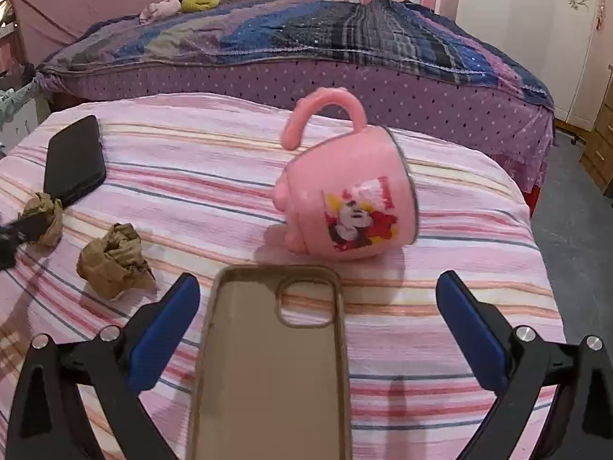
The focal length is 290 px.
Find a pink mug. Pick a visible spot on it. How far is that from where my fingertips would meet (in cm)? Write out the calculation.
Where the fingertips would meet: at (318, 268), depth: about 12.9 cm
Pink mug: at (347, 197), depth: about 14.5 cm
Forward = object depth - fingertip depth = 14.5 - 12.9 = 1.6 cm
Right of the fingertips: about 1.5 cm
Down from the fingertips: about -3.2 cm
Total distance = sqrt(forward^2 + right^2 + down^2) = sqrt(1.6^2 + 1.5^2 + (-3.2)^2) = 3.9 cm
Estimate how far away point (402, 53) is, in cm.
65.1
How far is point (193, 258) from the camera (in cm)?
17.7
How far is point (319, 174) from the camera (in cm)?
15.2
